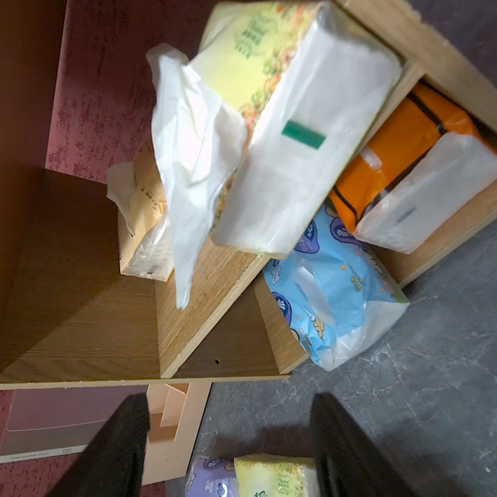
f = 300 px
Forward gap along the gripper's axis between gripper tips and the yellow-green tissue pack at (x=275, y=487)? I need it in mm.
106 mm
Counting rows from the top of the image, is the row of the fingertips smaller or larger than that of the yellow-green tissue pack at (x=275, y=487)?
Smaller
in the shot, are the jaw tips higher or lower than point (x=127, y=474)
Higher
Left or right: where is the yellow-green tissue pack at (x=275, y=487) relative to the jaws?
Right
